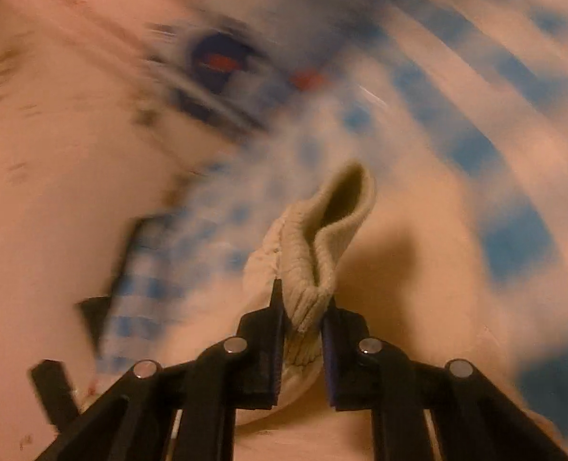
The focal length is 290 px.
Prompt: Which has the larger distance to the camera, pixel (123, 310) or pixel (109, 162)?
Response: pixel (109, 162)

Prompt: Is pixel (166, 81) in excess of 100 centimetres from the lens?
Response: no

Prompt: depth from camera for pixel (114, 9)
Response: ~60.1 centimetres

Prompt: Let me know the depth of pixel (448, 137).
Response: ~23.3 centimetres

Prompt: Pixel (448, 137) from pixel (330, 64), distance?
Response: ~54.9 centimetres

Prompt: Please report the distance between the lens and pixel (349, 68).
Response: ~45.7 centimetres

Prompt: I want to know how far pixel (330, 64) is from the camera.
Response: ~66.5 centimetres

